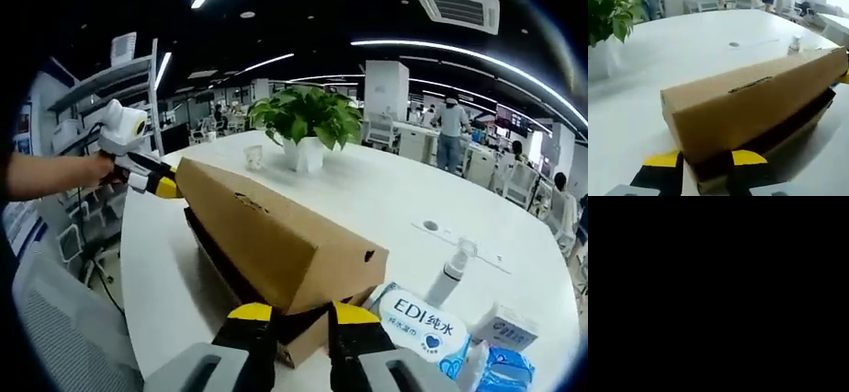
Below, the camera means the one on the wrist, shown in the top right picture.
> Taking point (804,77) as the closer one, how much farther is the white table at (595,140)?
101 mm
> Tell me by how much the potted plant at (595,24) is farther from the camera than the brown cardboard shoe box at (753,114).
150 mm
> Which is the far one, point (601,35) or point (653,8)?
point (653,8)
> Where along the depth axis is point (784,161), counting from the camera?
240 mm
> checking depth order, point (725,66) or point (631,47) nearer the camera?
point (725,66)
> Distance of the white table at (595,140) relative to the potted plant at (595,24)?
287 mm
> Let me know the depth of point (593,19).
247 mm
